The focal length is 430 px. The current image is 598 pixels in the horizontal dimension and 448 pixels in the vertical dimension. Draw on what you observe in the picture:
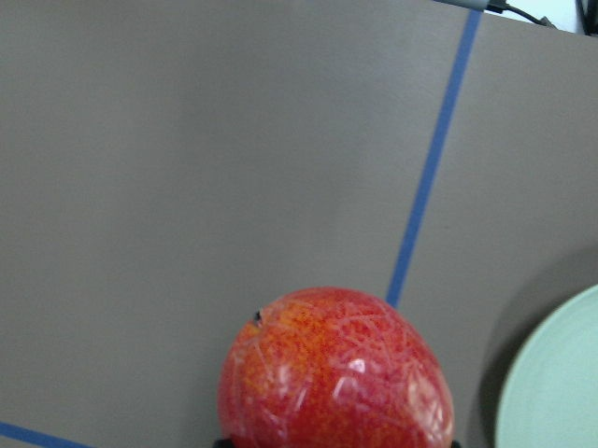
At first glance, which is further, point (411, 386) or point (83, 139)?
point (83, 139)

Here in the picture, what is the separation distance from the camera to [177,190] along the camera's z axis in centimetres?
33.6

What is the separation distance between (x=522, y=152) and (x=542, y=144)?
0.054 ft

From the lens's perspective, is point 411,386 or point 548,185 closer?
point 411,386

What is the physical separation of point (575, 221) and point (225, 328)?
0.279 meters

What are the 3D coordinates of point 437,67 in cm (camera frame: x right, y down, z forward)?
(10.8, -12.1, 33.6)

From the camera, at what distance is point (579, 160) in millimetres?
330

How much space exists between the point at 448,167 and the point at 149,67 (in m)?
0.246

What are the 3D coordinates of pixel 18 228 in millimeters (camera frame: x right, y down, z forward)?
(-220, 5, 337)

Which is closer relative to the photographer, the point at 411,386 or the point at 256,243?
the point at 411,386

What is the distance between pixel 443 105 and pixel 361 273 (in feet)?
0.476

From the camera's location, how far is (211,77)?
33.9 centimetres

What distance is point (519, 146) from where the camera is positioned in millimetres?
332

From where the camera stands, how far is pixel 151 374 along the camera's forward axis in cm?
33.0

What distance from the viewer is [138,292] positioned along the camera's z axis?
333mm

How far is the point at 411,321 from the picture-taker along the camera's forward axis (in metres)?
0.327

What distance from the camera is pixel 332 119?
33.6 cm

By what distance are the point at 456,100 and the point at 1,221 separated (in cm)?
36.8

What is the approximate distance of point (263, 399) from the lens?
17.6cm

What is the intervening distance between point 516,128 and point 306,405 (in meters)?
0.273

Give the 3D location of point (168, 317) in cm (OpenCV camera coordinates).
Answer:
(-10.1, 7.4, 33.2)
